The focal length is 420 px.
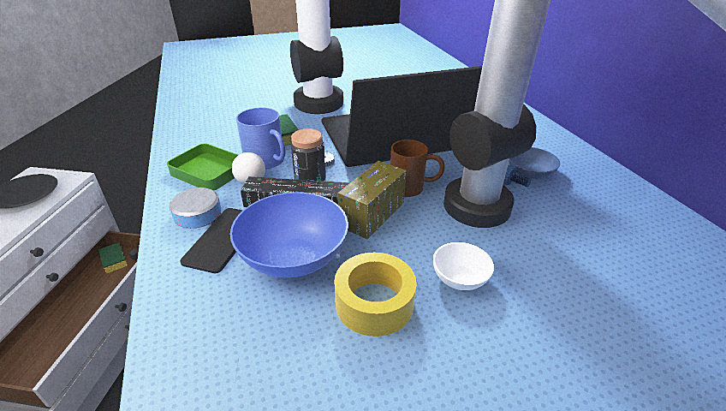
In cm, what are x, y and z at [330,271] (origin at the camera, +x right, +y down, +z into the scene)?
(-5.1, 10.5, 66.9)

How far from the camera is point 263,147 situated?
0.876 m

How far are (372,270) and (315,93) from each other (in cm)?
64.3

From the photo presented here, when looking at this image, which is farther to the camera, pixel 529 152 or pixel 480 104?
pixel 529 152

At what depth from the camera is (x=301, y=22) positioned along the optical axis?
40.36 inches

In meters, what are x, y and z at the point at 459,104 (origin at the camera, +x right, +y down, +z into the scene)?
(0.197, -0.206, 0.865)

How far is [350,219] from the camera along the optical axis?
28.65 inches

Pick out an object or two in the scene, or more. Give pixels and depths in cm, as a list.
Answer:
- jar [308, 155]: 80.6 cm
- tray [203, 166]: 91.0 cm
- bolt [514, 178]: 84.7 cm
- ball [247, 167]: 81.7 cm

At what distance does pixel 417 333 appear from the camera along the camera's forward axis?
22.74 inches

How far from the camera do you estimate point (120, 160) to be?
2555 millimetres

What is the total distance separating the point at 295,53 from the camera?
1.062 meters

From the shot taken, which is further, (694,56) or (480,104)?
(694,56)

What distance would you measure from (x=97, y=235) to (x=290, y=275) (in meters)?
1.208

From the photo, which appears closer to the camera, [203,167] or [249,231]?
[249,231]

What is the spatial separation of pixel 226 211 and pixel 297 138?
0.621 feet

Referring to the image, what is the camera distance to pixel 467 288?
24.13 inches

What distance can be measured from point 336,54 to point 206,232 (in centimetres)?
58.4

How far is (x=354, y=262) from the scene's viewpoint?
0.618 meters
